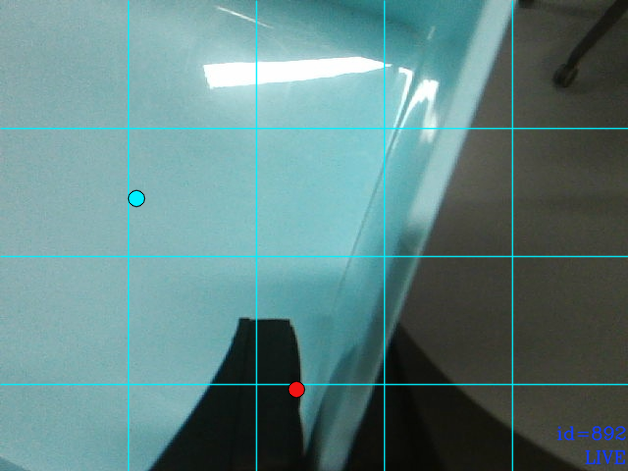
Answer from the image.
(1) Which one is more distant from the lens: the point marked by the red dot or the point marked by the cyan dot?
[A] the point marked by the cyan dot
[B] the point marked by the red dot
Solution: [A] the point marked by the cyan dot
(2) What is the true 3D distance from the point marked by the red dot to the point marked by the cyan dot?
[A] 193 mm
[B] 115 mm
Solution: [B] 115 mm
